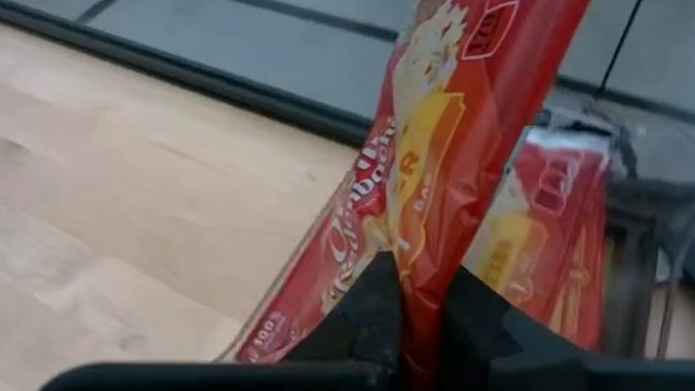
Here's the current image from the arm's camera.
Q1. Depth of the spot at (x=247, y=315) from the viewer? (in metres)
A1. 0.295 m

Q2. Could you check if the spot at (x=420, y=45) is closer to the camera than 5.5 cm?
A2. No

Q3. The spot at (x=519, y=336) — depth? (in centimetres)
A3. 6.4 cm

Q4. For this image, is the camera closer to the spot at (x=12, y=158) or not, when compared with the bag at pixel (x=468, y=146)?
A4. No

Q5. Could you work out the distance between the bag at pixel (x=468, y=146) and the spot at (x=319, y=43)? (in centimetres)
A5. 181.8 cm

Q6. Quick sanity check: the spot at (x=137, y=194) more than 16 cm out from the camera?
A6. Yes

